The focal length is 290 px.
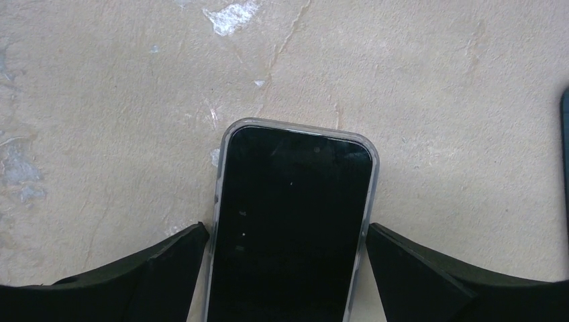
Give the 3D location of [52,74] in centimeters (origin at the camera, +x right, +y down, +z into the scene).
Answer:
(-12.1, -4.6, 14.6)

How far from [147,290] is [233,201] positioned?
61mm

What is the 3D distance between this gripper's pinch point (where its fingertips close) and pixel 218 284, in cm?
4.9

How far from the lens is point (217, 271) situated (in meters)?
0.147

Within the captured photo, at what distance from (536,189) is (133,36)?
0.724ft

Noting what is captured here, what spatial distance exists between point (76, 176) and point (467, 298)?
0.582 feet

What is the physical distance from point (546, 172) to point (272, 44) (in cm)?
15.6

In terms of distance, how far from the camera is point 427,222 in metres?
0.153

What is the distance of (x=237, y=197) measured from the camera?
0.464 feet

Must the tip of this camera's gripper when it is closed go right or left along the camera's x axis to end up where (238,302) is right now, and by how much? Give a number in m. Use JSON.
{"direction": "left", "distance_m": 0.025}

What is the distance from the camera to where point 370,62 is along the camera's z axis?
14.4 cm

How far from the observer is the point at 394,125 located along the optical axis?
0.148m

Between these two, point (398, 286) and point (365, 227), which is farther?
point (365, 227)

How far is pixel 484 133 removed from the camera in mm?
148

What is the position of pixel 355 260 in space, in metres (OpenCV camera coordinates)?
(0.033, 0.048, 0.147)

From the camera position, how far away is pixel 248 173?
0.459 ft

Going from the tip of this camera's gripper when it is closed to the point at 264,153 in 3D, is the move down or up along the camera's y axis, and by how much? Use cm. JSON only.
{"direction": "up", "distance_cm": 3.2}

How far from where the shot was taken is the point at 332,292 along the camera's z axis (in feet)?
0.489

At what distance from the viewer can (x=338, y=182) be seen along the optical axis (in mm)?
141

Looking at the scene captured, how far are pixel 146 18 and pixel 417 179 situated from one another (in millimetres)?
159

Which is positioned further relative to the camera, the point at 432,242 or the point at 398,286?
the point at 432,242

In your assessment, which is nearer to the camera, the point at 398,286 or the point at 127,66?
the point at 398,286

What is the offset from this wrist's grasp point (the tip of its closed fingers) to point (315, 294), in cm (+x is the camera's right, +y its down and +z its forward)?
(1.5, 4.1, 0.1)

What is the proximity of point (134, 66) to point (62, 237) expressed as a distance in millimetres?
100

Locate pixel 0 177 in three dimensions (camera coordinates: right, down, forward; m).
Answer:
(-0.153, 0.007, 0.152)
